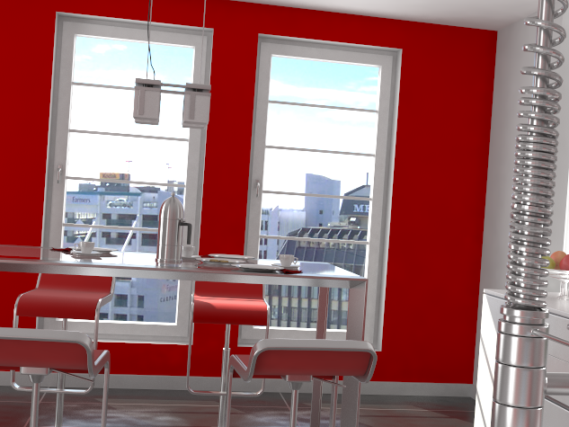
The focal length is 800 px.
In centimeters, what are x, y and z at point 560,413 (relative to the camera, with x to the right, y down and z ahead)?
(121, 88, 345)

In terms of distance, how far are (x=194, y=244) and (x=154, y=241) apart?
0.27 m

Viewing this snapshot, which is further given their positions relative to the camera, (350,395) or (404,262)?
(404,262)

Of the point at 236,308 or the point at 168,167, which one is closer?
the point at 236,308

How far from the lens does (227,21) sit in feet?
17.4

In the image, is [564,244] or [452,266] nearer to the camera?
[564,244]

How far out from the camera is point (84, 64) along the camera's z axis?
17.4 feet

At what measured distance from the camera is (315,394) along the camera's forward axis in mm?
3792

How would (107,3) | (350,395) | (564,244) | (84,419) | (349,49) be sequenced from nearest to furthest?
(350,395) < (84,419) < (564,244) < (107,3) < (349,49)

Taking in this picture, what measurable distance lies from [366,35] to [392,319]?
77.5 inches

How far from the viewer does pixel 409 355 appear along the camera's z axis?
18.2 ft

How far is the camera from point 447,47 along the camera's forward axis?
5539mm

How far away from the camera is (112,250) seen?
3.60m

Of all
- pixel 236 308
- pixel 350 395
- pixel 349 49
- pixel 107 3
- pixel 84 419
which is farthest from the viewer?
pixel 349 49

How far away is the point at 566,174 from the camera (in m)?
4.68

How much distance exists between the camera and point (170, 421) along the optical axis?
14.9ft

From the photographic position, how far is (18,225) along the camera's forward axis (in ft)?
16.9

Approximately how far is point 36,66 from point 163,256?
7.85 feet

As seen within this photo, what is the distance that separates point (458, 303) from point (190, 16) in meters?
2.69

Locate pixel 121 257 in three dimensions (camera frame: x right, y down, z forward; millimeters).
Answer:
(-679, 184, 3361)

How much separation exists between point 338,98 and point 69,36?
1837mm

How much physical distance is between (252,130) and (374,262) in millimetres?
1255

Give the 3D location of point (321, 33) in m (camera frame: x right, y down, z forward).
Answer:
(0.25, -1.22, 5.41)
